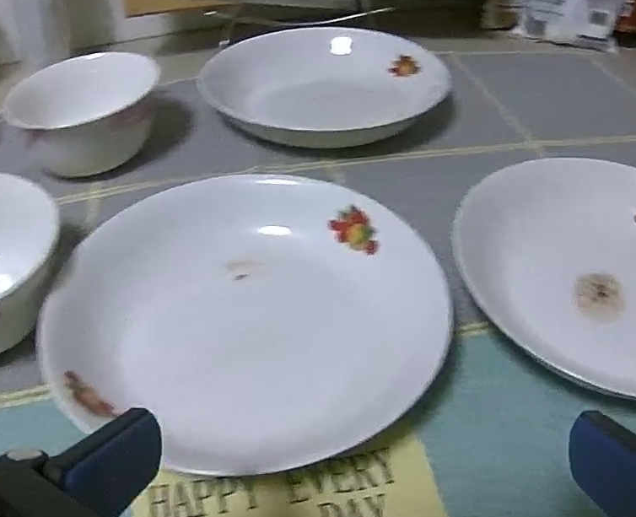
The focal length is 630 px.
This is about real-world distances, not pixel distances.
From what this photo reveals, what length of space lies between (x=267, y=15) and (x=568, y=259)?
1.188ft

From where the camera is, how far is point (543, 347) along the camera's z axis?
0.273 metres

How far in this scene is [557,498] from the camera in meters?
0.223

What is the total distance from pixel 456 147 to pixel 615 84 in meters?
0.209

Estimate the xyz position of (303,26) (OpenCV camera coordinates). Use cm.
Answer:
(-1.5, -20.1, 52.2)

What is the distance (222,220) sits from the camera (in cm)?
33.2

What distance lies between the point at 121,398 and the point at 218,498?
0.061 m

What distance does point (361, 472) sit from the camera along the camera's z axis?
0.238 metres

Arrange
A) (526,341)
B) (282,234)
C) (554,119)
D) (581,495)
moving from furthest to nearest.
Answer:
1. (554,119)
2. (282,234)
3. (526,341)
4. (581,495)

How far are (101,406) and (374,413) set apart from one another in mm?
110

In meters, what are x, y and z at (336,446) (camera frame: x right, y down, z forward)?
(0.006, 0.067, 0.217)

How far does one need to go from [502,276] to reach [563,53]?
35.8cm

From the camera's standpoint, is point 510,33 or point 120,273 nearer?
point 120,273

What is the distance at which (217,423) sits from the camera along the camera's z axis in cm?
25.2

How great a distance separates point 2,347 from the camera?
26.9 cm

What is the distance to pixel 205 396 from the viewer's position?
26.3 centimetres

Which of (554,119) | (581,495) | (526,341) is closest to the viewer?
(581,495)

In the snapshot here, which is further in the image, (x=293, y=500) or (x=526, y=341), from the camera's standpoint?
(x=526, y=341)

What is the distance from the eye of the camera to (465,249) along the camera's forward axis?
11.53 inches

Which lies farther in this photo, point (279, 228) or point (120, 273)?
point (279, 228)

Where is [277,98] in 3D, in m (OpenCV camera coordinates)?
(-0.032, -0.121, 0.466)

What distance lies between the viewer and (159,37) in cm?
59.4

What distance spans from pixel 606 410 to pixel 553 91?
32.8cm
